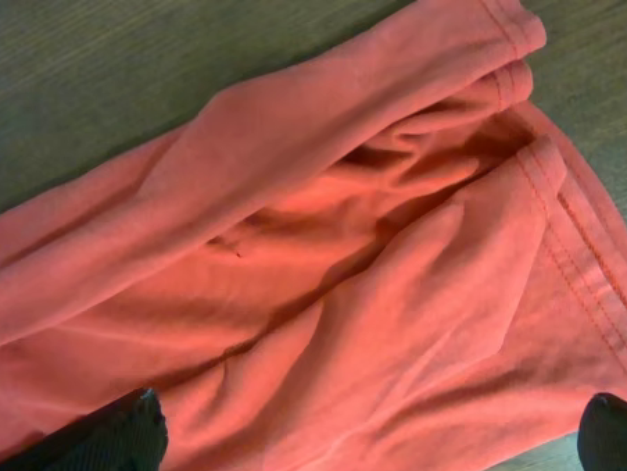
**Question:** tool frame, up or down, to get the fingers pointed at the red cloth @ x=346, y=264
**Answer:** down

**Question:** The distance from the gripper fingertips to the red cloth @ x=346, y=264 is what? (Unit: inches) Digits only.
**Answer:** 5

